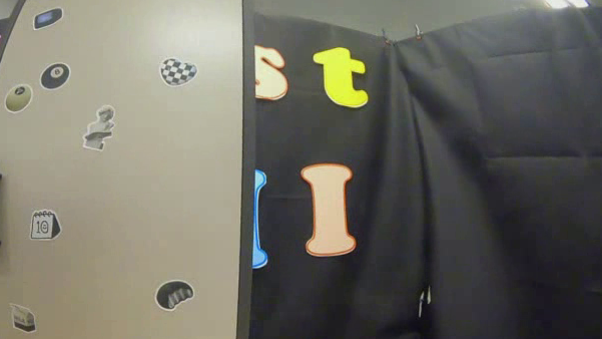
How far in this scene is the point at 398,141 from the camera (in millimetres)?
1082

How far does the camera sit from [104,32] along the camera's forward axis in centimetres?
34.3

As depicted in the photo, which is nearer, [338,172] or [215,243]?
[215,243]

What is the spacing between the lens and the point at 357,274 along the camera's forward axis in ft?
3.469

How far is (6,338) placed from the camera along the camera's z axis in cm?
23.5

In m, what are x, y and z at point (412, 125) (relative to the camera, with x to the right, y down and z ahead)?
(0.388, -0.178, 1.053)

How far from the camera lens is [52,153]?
302 mm

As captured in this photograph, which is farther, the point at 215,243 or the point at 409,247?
the point at 409,247

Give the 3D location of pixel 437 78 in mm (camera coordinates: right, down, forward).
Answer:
(478, -359, 986)

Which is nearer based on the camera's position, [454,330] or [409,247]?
[454,330]

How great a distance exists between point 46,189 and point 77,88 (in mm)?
152

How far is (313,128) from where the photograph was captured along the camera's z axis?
1.063 m

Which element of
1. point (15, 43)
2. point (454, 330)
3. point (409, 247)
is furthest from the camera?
point (409, 247)

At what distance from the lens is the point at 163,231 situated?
33.7 cm

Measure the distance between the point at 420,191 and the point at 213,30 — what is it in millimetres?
805

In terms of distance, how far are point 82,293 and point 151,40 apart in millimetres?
386

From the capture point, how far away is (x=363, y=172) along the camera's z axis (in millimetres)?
1107

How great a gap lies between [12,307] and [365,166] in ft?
3.506

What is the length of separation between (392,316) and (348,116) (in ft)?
2.493

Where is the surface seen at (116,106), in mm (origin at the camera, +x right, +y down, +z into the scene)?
(-216, -96, 336)

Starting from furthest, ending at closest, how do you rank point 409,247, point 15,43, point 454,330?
1. point 409,247
2. point 454,330
3. point 15,43

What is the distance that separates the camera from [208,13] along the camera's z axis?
39.2cm

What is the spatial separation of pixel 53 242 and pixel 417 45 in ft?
4.121
